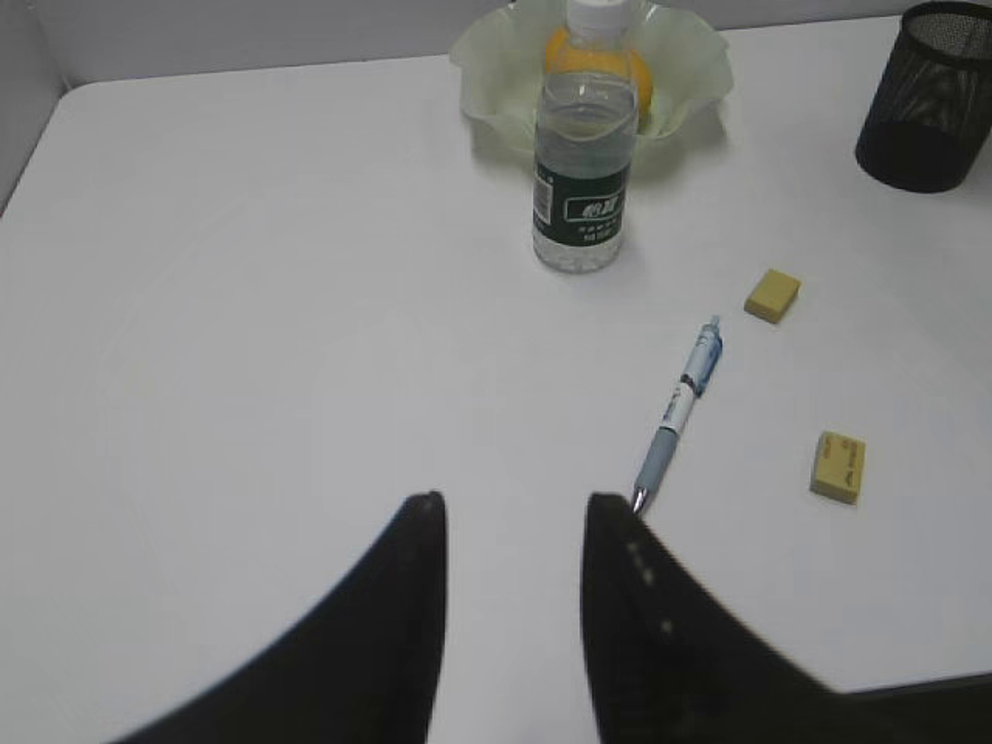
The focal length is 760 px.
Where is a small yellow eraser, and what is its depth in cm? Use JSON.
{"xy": [777, 290], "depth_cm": 47.0}
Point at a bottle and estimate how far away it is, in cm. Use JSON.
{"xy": [586, 107], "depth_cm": 41.9}
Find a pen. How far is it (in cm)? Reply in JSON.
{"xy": [707, 349], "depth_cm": 44.5}
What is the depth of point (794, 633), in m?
0.344
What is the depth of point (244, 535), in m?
0.383
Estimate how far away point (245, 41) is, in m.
0.664
